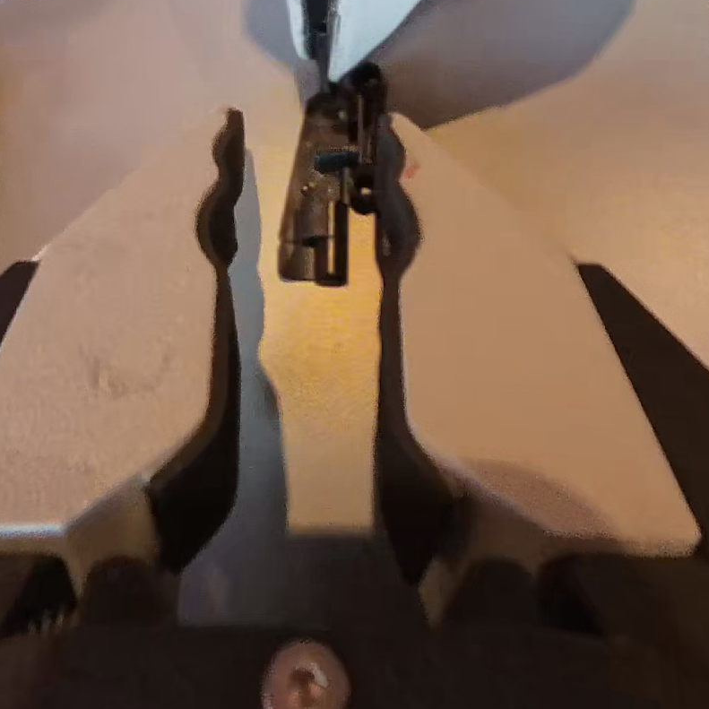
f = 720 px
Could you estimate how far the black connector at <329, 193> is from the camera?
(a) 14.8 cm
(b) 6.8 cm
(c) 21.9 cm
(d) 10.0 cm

a

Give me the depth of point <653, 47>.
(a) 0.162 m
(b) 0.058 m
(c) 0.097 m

a

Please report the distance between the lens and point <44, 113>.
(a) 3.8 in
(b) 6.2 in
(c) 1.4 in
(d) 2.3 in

b

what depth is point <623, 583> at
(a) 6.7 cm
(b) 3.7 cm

a

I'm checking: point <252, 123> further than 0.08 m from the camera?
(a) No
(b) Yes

b

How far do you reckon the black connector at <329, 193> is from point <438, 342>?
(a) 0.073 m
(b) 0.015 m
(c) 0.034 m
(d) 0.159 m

a

